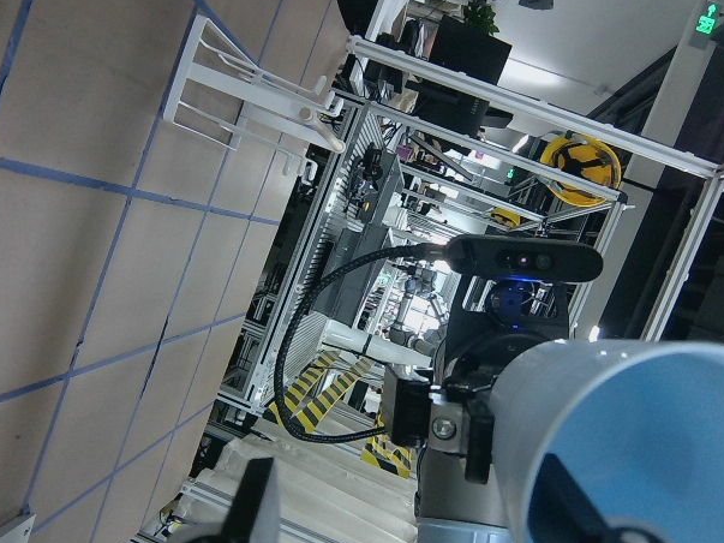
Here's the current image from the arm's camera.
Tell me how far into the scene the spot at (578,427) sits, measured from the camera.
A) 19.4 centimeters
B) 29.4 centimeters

A

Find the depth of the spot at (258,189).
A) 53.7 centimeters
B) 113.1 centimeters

B

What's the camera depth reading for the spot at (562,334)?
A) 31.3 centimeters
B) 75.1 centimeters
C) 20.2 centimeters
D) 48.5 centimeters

A

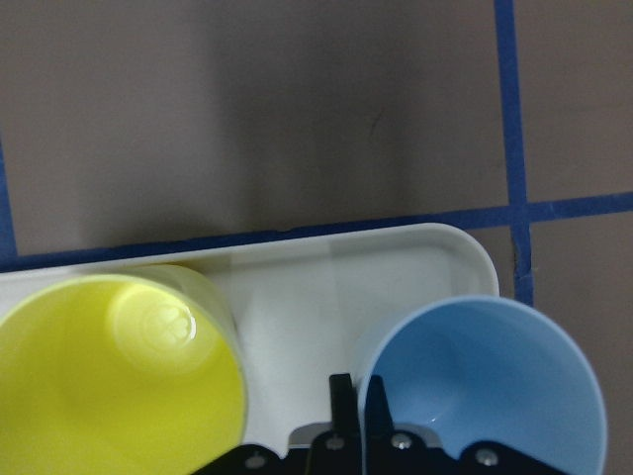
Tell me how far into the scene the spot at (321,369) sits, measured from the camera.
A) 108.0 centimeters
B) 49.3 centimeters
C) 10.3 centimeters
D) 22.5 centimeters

D

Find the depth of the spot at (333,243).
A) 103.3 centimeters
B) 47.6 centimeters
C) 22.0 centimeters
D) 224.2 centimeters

C

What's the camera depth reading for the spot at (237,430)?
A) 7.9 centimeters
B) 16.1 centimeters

B

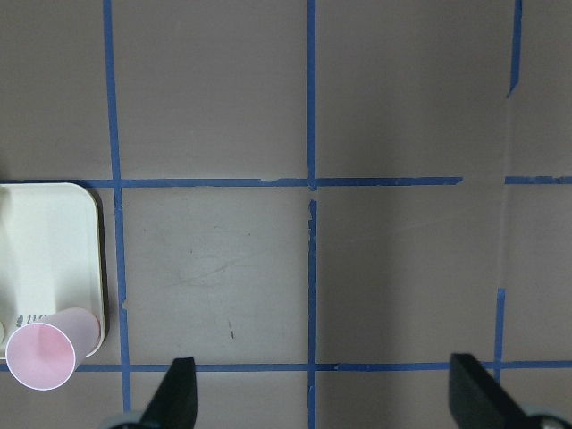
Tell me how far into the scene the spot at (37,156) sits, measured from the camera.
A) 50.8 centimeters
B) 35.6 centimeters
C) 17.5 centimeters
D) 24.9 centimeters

A

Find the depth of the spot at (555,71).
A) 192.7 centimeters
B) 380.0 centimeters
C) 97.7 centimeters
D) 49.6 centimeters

D

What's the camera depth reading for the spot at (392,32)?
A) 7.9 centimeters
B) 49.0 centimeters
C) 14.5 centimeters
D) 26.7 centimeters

B

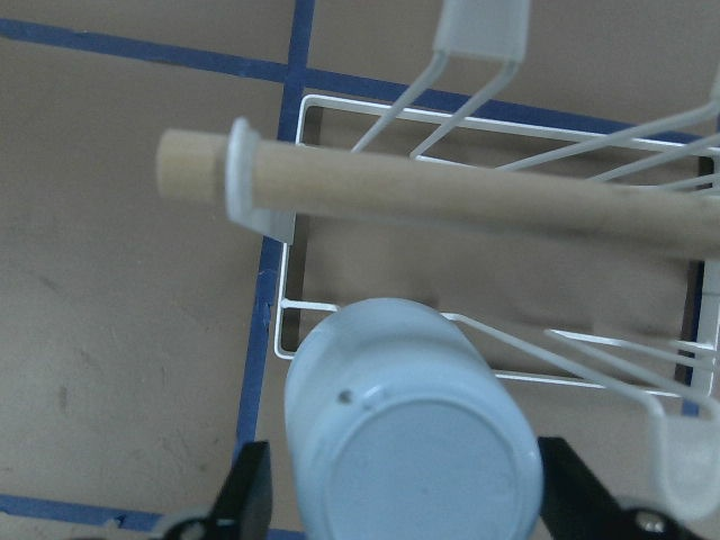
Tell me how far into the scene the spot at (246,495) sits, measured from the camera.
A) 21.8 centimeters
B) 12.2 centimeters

B

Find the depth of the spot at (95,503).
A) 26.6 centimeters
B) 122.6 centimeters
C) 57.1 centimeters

A

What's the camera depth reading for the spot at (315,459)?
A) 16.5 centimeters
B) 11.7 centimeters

B

